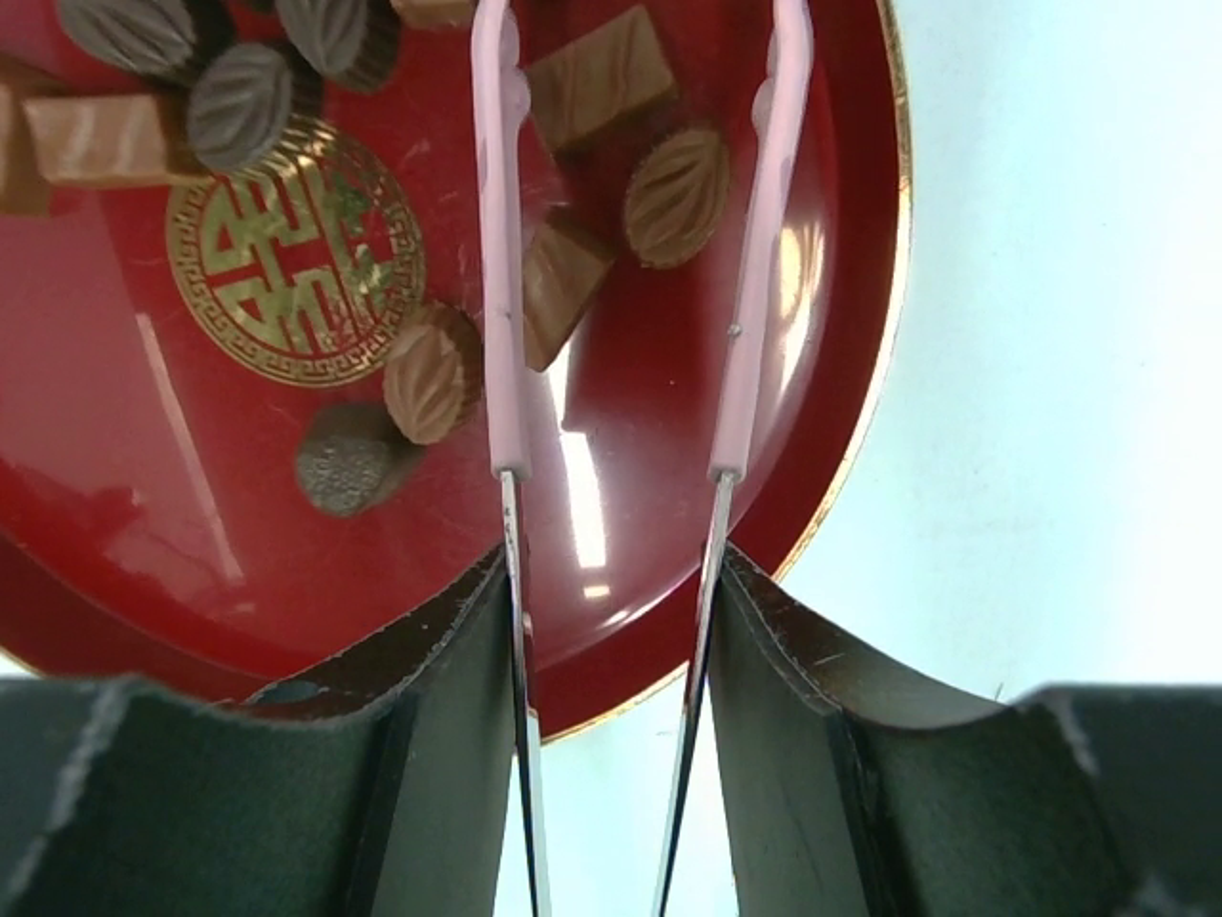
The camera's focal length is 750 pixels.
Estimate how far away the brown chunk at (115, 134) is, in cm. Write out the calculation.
Physical size ≈ 2.0 cm
Opposite edges: (113, 96), (118, 186)
Size in the image = √((118 − 113)² + (186 − 96)²) = 90 px
Depth = focal length × physical size ÷ size in the image = 750 × 2.0 ÷ 90 = 16.7 cm
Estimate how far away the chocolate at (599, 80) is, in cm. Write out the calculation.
Physical size ≈ 3.1 cm
Opposite edges: (535, 117), (660, 47)
Size in the image = √((660 − 535)² + (117 − 47)²) = 143 px
Depth = focal length × physical size ÷ size in the image = 750 × 3.1 ÷ 143 = 16.3 cm
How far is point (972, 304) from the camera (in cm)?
18.9
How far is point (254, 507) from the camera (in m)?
0.224
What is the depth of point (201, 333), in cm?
20.5
